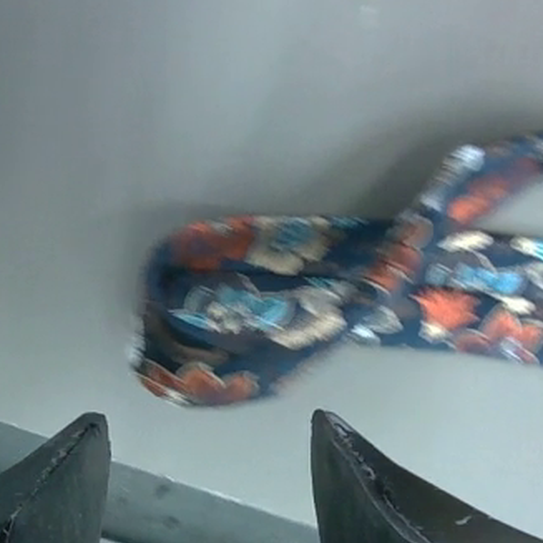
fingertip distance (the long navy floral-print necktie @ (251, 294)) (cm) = 5.4
